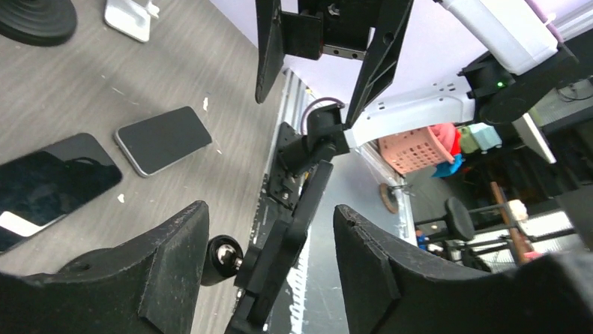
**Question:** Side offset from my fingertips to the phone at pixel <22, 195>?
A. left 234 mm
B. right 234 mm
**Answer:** A

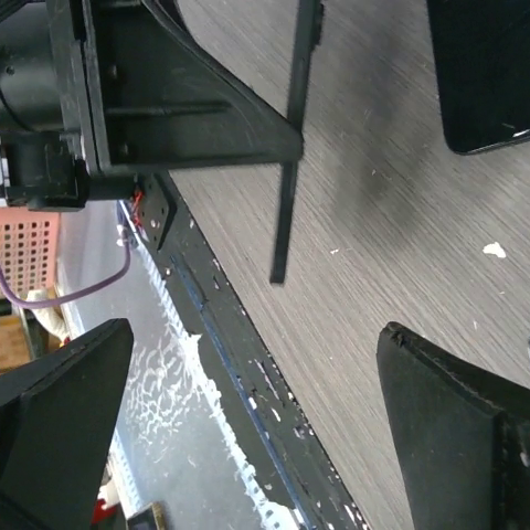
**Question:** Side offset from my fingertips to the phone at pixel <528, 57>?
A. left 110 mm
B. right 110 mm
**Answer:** B

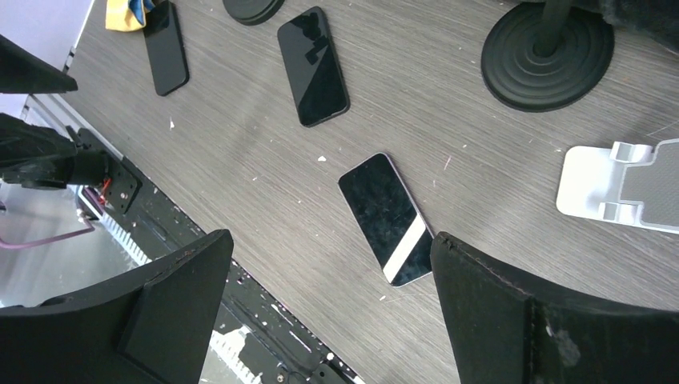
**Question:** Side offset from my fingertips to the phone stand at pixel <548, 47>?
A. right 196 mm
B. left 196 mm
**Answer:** A

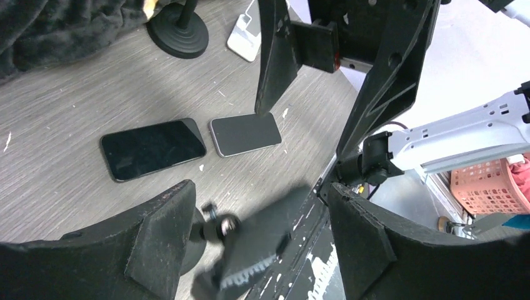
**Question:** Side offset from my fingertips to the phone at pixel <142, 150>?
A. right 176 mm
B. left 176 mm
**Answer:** B

